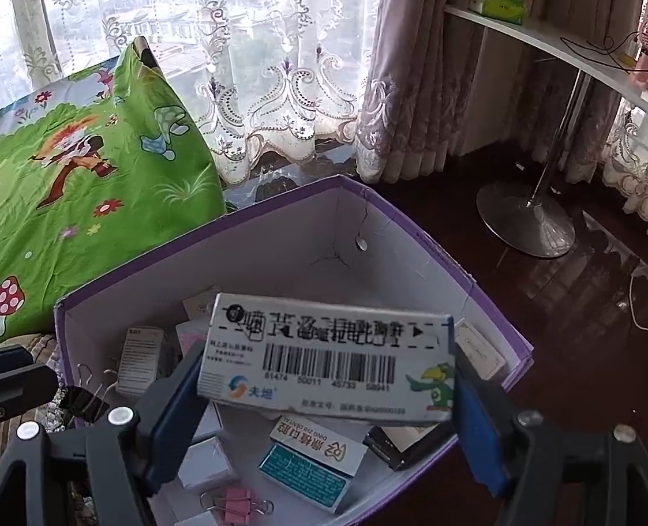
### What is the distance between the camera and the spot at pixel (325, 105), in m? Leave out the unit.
1.06

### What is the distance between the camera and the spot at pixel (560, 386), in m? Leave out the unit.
0.79

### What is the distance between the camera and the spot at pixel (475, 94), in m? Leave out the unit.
1.12

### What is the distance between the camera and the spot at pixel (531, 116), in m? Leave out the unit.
1.27

